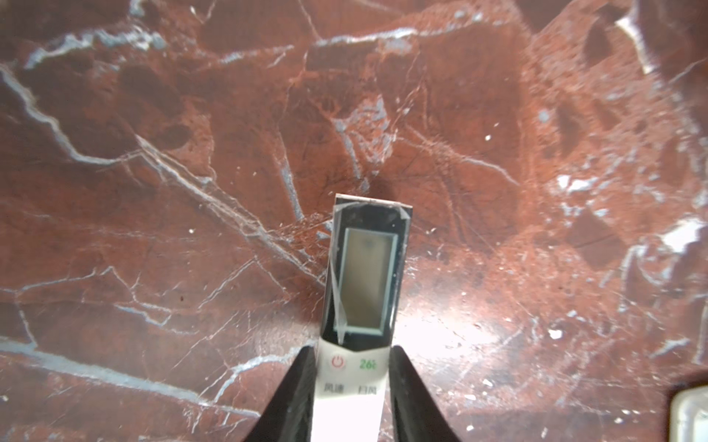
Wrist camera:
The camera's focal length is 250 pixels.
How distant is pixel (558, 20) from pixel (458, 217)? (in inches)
They're about 3.6in apart.

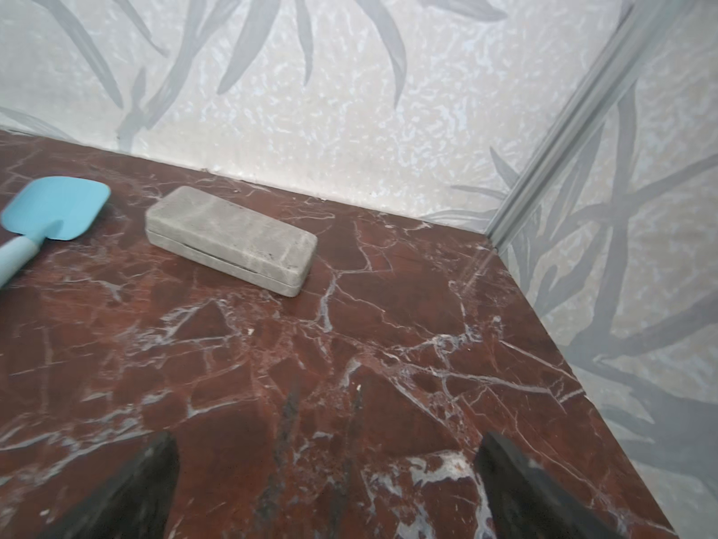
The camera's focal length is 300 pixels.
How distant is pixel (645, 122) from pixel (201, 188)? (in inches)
They're about 21.0in apart.

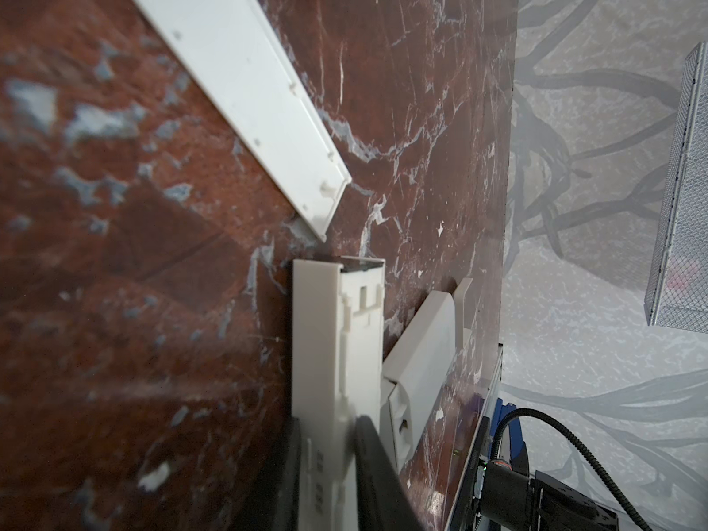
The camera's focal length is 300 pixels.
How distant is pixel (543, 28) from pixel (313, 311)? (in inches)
They're about 26.7in apart.

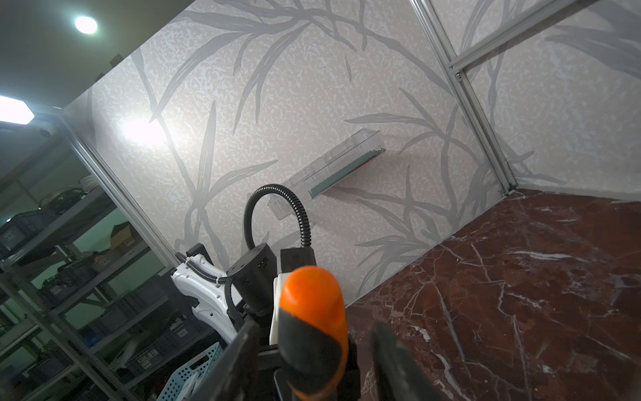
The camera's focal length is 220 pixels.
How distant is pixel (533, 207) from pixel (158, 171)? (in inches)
They're about 41.4in apart.

